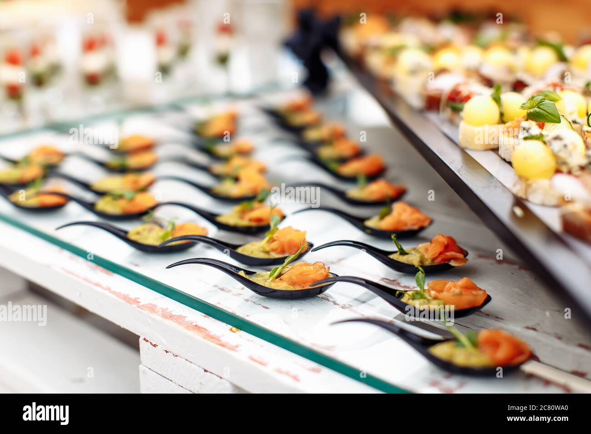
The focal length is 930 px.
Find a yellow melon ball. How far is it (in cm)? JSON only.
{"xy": [533, 160], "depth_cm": 57.6}
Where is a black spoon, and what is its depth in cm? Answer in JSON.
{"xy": [427, 345], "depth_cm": 54.4}
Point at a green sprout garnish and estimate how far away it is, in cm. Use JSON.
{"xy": [286, 263], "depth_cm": 60.8}
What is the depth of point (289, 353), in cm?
56.2
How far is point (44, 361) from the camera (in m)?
0.725
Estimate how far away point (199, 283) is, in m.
0.630
